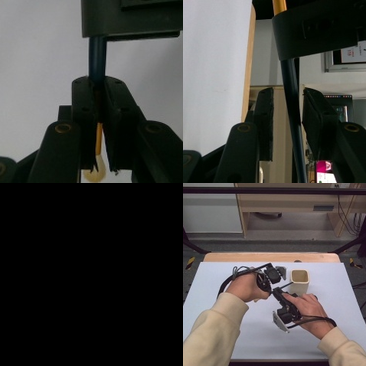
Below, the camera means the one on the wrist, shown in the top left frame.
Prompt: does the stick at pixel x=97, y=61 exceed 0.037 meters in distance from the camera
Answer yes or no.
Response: yes

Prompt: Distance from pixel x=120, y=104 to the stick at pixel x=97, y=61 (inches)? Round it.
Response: 1 inch

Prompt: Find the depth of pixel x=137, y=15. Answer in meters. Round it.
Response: 0.07 meters

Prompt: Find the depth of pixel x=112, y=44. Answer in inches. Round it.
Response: 10 inches

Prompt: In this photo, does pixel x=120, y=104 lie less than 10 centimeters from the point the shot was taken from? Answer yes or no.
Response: yes

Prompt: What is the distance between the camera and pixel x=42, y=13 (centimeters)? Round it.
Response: 26 centimeters

